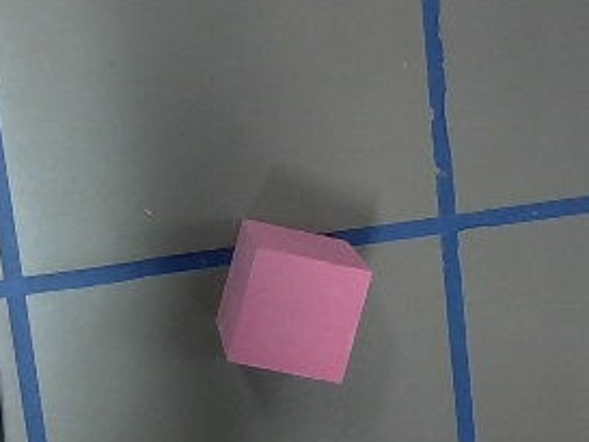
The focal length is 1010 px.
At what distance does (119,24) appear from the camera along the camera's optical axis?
0.507 m

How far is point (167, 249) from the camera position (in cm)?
53.8

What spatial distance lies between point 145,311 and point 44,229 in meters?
0.070

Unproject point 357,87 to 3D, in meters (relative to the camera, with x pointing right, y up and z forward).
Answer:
(0.033, 0.071, 0.535)

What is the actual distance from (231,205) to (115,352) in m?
0.101

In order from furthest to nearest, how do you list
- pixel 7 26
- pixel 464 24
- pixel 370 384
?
pixel 370 384, pixel 464 24, pixel 7 26

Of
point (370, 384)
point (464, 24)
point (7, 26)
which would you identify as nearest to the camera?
point (7, 26)

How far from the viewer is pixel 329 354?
503mm

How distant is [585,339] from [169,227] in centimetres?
24.5

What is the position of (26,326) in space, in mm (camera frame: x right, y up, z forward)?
(-142, -56, 535)

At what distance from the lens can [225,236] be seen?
541 mm

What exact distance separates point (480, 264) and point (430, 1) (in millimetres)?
148

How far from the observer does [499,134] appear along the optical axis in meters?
0.554

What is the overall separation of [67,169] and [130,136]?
0.120ft

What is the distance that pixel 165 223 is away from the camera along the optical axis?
1.753 feet

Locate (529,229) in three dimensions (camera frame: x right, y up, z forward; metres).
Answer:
(0.129, -0.004, 0.570)

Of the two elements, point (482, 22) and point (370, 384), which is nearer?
point (482, 22)

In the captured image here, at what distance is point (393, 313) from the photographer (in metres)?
0.567

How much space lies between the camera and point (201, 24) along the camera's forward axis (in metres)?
0.514

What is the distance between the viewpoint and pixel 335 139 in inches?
21.24

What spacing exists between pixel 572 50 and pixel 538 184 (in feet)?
0.246

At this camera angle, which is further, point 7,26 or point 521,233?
point 521,233

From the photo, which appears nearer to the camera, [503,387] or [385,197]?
[385,197]
